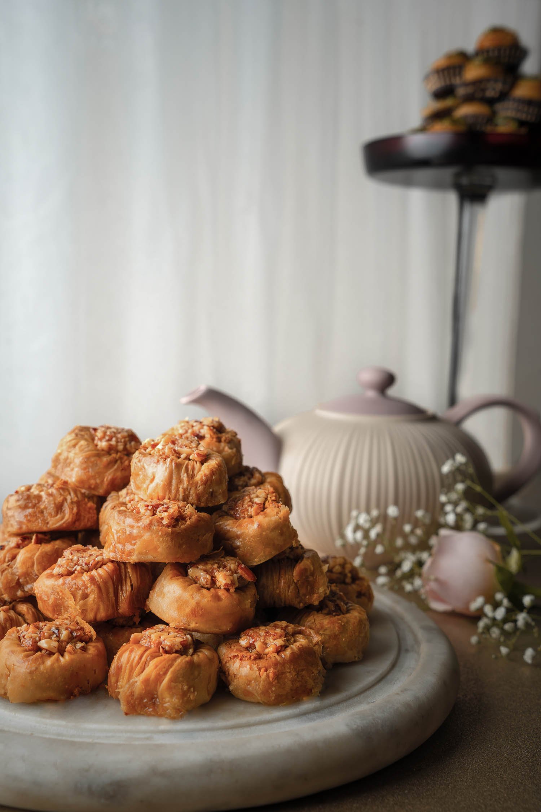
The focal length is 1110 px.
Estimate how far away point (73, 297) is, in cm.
90.2
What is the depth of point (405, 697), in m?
0.49
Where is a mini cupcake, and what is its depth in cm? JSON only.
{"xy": [483, 81], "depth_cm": 84.0}
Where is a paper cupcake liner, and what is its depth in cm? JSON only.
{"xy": [485, 88], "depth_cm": 84.0}
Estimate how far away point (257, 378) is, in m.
1.04
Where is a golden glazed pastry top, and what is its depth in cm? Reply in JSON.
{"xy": [153, 528], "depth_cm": 47.7}
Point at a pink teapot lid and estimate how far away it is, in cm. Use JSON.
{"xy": [372, 397], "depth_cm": 72.7}
